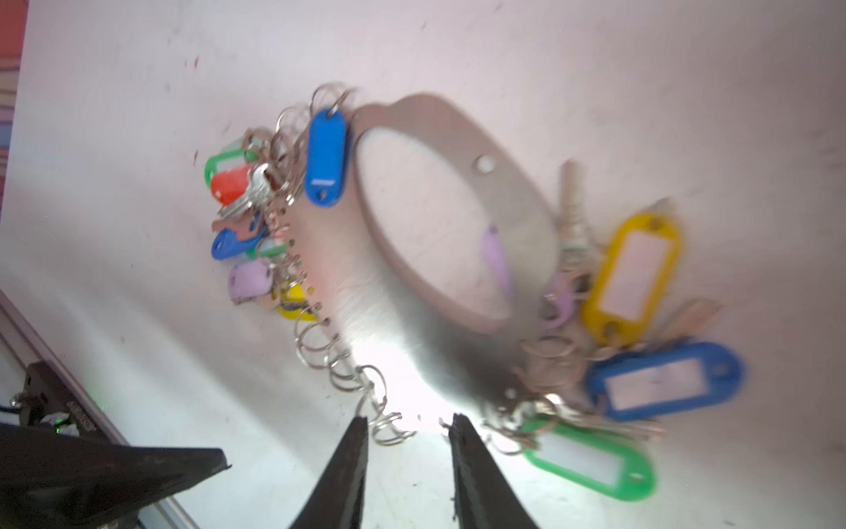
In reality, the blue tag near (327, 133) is 2 cm wide.
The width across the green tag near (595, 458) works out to 2 cm.
